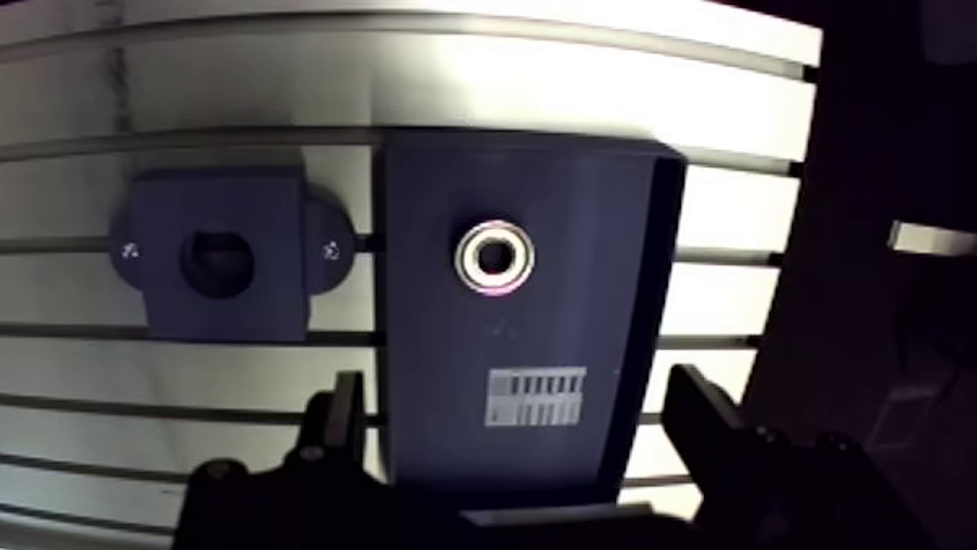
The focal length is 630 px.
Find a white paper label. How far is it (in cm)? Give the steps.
Pixel: (535, 397)
Edges: (486, 397), (582, 397)
Size in pixels = 582 - 486 = 96 px
True size ~ 5.1 cm
Distance from the camera = focal length * true size / size in pixels = 630 * 5.1 / 96 = 33.5 cm
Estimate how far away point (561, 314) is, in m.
0.29
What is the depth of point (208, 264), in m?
0.28
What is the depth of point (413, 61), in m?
0.25
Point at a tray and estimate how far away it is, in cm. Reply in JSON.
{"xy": [438, 375], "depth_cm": 30.8}
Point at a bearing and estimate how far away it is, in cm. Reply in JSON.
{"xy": [498, 254], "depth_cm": 27.7}
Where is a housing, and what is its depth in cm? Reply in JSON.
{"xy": [269, 301], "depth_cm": 26.8}
